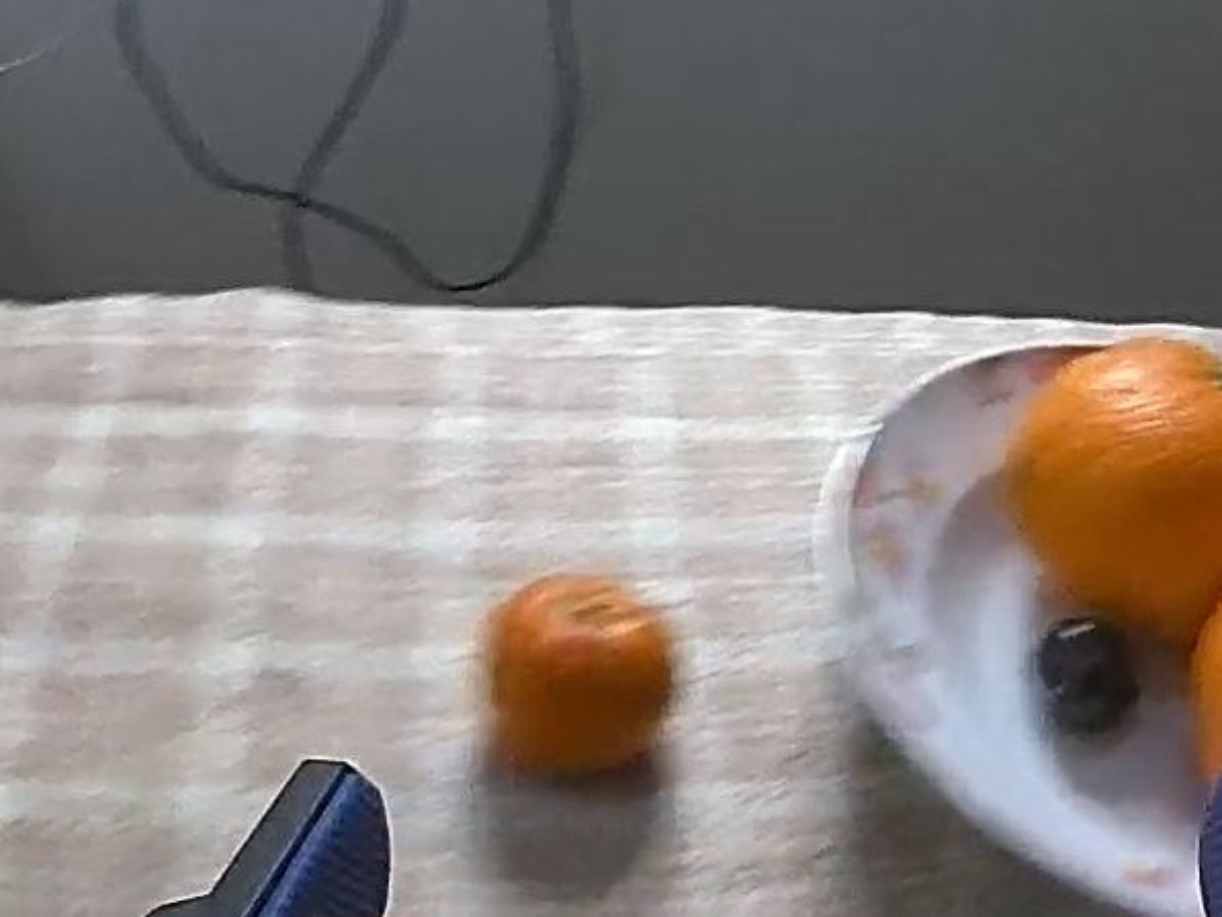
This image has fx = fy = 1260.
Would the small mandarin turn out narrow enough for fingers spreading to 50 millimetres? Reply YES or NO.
YES
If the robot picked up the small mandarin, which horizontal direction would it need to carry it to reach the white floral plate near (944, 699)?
right
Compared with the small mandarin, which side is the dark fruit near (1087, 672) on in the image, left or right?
right
